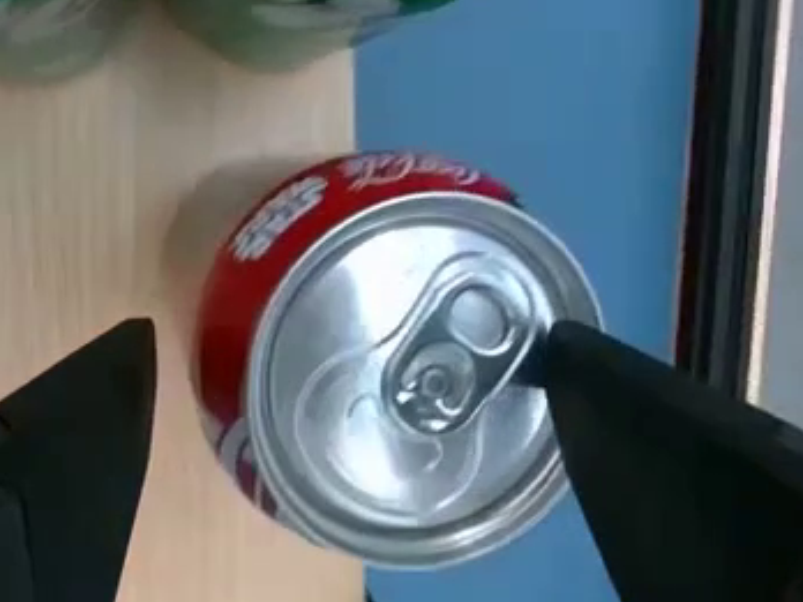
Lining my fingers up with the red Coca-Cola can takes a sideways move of 3 millimeters right.
